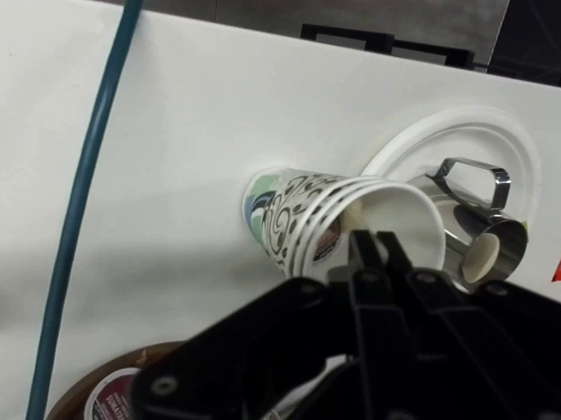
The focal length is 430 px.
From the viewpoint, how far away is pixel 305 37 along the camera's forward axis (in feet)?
1.93

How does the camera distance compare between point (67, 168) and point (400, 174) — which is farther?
point (400, 174)

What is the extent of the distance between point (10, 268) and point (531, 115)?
449 mm

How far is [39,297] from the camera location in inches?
12.07

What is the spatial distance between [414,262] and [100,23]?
0.22 m

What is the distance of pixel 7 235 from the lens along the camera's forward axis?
0.923ft

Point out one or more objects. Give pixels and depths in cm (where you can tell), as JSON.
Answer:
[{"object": "pale rounded utensil", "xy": [481, 256], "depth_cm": 28.5}, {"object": "fork", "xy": [353, 216]}]

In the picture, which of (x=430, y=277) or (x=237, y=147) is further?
(x=237, y=147)

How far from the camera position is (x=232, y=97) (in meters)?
0.29

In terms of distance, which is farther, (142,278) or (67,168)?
(142,278)

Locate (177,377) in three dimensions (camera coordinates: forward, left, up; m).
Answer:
(0.088, 0.021, -0.034)

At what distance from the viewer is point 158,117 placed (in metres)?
0.28

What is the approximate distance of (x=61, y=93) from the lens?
0.845ft

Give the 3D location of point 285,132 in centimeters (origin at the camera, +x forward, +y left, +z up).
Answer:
(31.8, -0.4, 5.7)

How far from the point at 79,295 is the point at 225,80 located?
0.19 meters

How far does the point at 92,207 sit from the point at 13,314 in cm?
9.6

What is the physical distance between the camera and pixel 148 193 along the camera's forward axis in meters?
0.30

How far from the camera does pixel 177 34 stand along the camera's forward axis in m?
0.27
